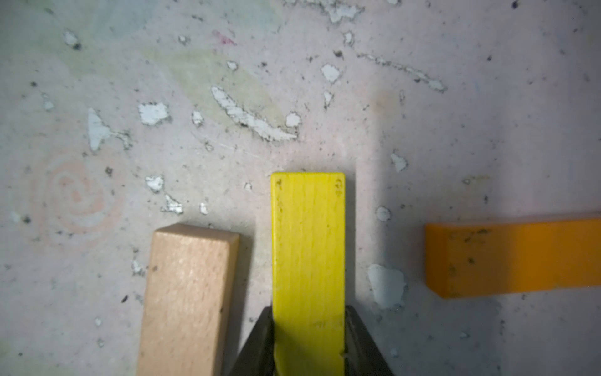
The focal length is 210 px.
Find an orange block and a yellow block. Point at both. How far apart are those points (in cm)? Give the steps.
Orange block: at (499, 257), depth ≈ 8.6 cm
Yellow block: at (307, 196), depth ≈ 8.1 cm
Offset in the image plane ≈ 8.1 cm
Depth offset = 8.6 - 8.1 = 0.5 cm
Distance = sqrt(offset in the image plane^2 + depth offset^2) = sqrt(8.1^2 + 0.5^2) = 8.1 cm
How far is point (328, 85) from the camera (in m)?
0.095
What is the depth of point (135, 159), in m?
0.091
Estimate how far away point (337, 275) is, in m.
0.082
